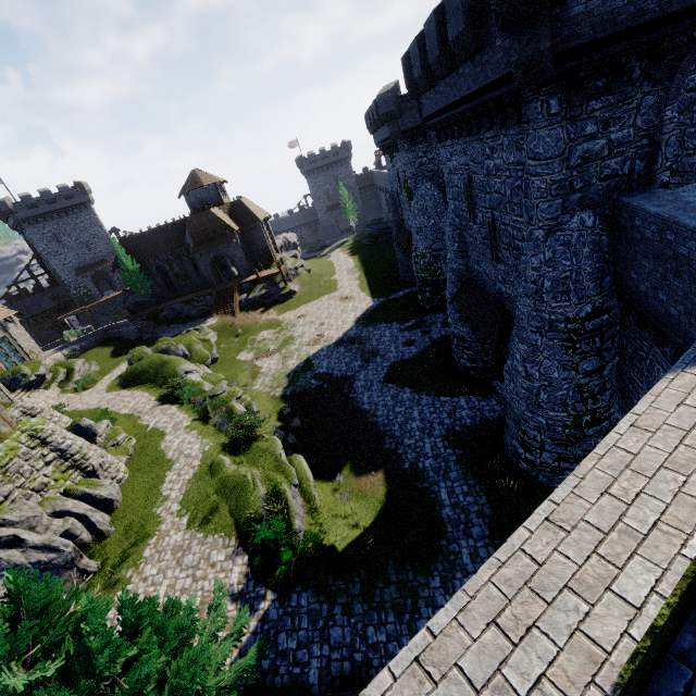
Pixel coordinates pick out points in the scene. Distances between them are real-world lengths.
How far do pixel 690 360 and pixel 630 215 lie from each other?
770 centimetres

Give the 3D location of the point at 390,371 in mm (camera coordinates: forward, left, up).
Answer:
(24875, -3071, -1671)

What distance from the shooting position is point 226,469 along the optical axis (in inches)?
663

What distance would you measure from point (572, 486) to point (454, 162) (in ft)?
55.2

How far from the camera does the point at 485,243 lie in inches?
607

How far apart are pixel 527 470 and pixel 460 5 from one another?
1618 cm

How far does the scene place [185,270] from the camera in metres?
48.7

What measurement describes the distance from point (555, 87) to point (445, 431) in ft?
47.9

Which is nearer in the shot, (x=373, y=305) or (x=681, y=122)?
(x=681, y=122)

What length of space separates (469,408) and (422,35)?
17164 mm

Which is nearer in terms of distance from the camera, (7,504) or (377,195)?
(7,504)

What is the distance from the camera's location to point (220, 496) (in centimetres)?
1577

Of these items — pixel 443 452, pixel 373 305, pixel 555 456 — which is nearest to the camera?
pixel 555 456

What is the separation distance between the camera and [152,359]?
2906cm

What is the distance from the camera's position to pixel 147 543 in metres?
14.7

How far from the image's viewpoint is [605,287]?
10.9m

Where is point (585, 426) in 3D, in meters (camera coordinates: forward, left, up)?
(12.62, -8.62, -2.86)

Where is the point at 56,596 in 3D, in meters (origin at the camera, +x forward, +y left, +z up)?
(6.20, 5.20, -4.42)

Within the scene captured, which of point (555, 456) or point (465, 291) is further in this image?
point (465, 291)

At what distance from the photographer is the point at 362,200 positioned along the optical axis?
78438 mm

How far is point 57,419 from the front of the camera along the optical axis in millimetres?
19938

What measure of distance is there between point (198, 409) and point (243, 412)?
3.62 metres

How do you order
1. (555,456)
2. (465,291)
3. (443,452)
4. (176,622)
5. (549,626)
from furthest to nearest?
(465,291), (443,452), (555,456), (176,622), (549,626)
